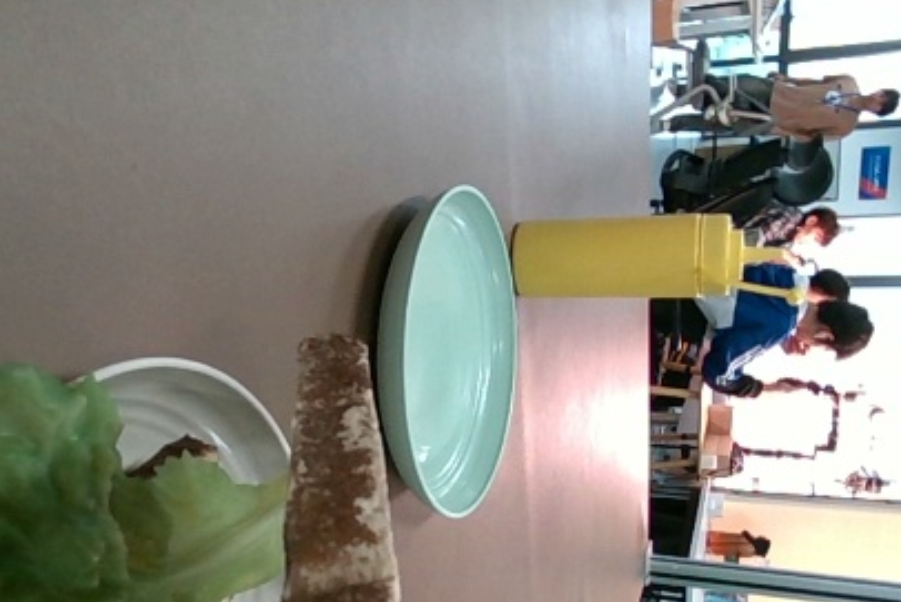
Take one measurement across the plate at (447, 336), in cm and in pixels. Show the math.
Actual size ~ 19.5 cm
Opposite edges: (447, 192), (447, 514)
Size in pixels = 514 - 192 = 322 px
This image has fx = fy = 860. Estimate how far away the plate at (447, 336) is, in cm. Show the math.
Distance from the camera = focal length * actual size / size in pixels = 860 * 19.5 / 322 = 52.1 cm
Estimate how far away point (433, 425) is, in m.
0.541
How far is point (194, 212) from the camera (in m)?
0.321
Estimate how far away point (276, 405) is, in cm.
38.0
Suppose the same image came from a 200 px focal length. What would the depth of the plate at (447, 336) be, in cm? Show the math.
Distance from the camera = focal length * actual size / size in pixels = 200 * 19.5 / 322 = 12.1 cm
